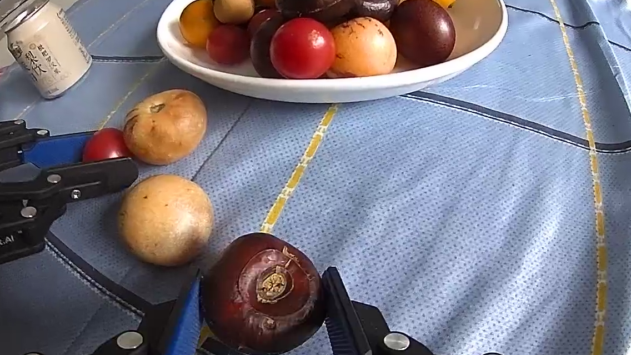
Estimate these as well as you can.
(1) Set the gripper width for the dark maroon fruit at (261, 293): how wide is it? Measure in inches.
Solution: 1.6 in
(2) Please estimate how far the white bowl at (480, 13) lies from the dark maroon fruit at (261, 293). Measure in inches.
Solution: 9.2 in
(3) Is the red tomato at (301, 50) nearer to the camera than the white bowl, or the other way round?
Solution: the red tomato
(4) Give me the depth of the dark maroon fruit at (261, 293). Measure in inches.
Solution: 4.2 in
